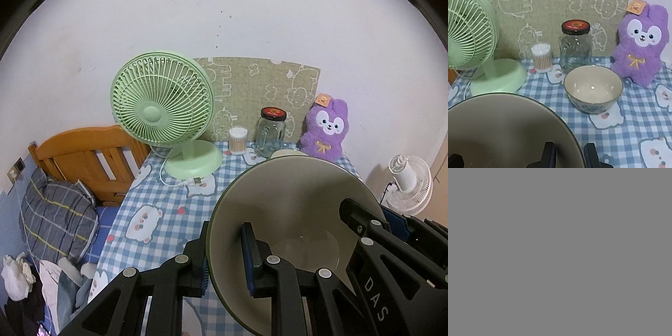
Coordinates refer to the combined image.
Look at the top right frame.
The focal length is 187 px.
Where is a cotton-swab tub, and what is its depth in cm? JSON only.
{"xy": [542, 57], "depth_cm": 48.5}
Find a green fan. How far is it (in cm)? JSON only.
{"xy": [452, 36], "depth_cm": 27.4}
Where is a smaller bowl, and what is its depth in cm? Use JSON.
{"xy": [593, 88], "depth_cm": 43.0}
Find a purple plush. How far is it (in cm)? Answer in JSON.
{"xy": [641, 45], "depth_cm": 42.0}
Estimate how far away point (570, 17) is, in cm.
47.7
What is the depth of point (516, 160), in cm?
14.1
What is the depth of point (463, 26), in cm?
26.5
